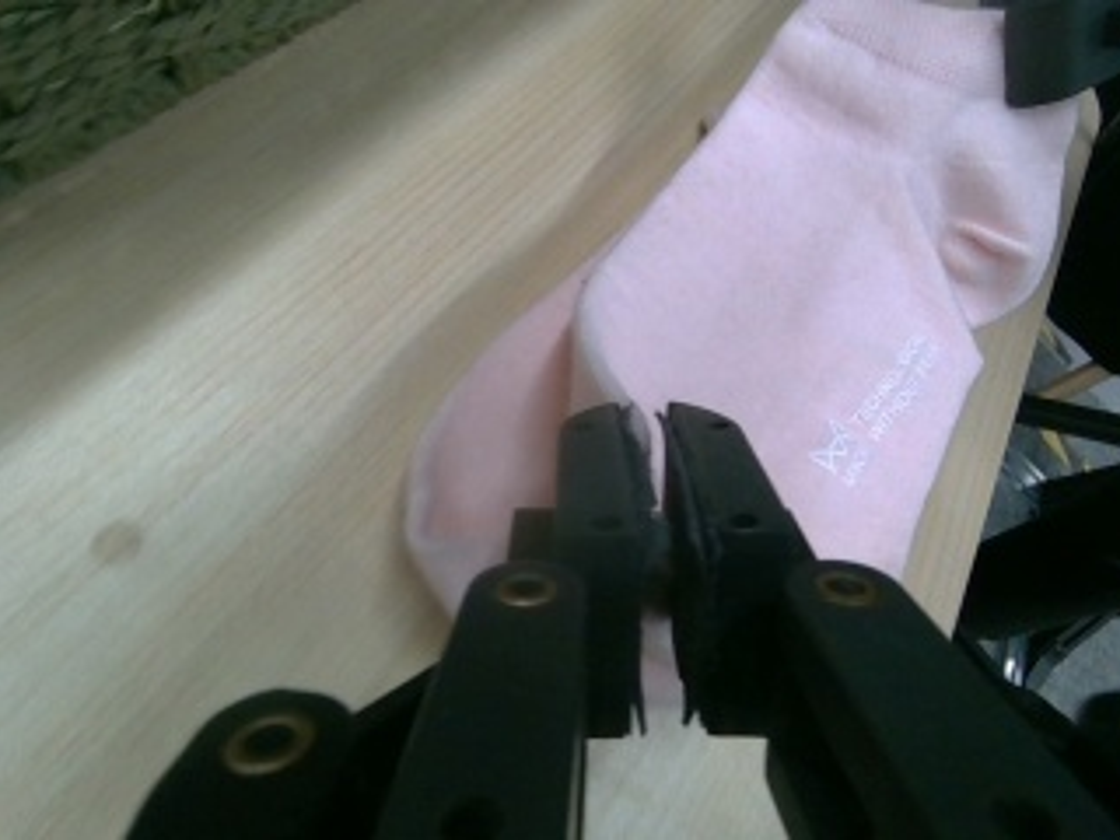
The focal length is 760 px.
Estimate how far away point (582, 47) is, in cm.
18.4
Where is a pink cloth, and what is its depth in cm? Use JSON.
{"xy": [845, 236], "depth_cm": 17.3}
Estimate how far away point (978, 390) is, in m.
0.222
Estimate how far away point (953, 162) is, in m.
0.175
